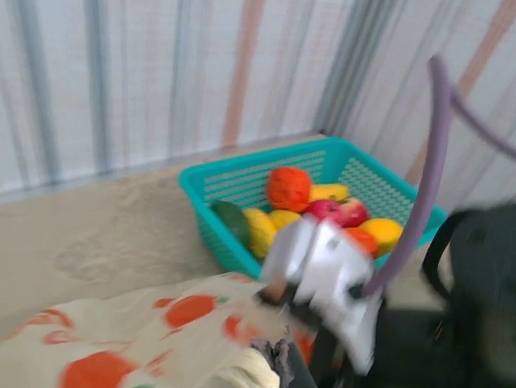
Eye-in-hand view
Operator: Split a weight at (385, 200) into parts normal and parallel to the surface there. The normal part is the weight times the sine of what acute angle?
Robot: 9°
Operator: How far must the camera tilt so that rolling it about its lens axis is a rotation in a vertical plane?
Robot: 36°
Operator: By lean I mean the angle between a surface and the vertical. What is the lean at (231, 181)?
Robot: 4°
